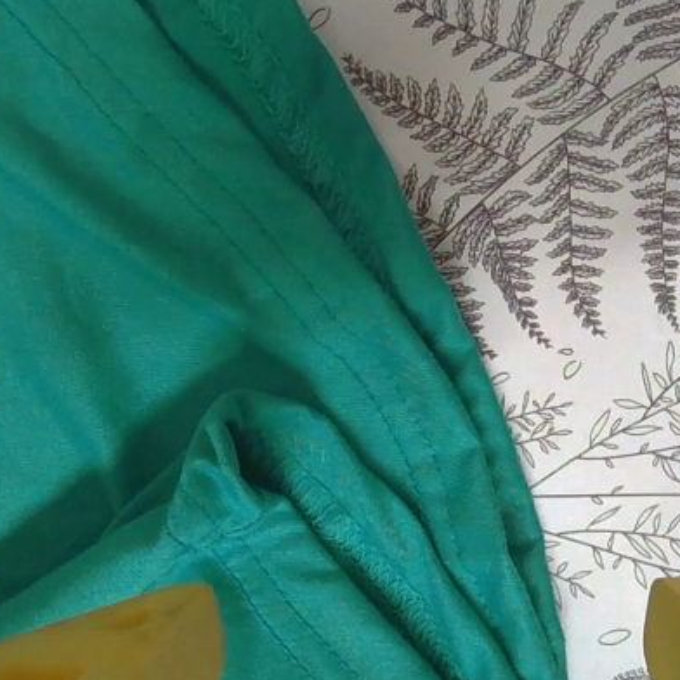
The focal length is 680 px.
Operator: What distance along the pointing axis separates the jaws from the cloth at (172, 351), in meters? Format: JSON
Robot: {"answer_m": 0.068}
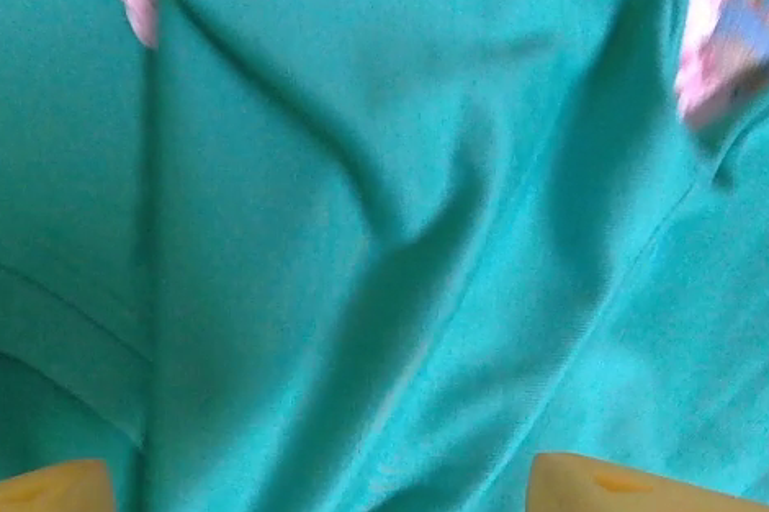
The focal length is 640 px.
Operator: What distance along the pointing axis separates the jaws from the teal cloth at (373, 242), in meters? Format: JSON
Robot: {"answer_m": 0.062}
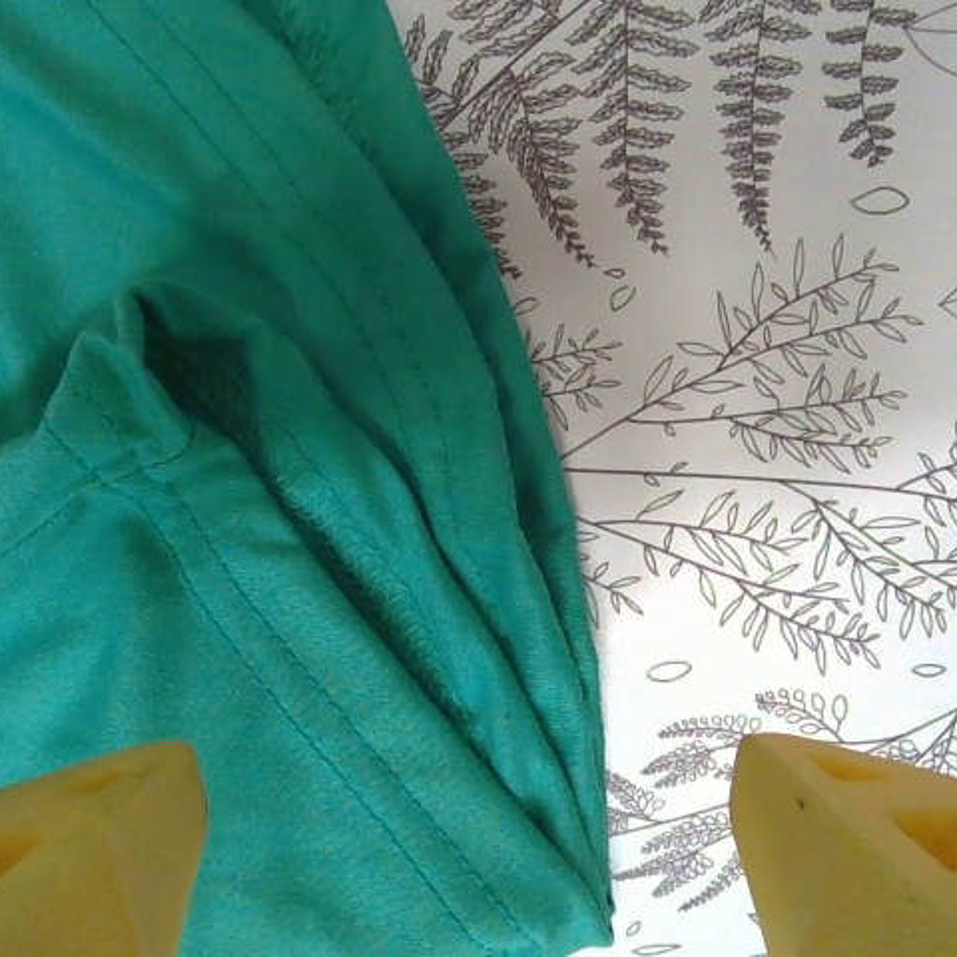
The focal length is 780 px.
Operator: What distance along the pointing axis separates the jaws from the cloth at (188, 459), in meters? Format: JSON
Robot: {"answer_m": 0.051}
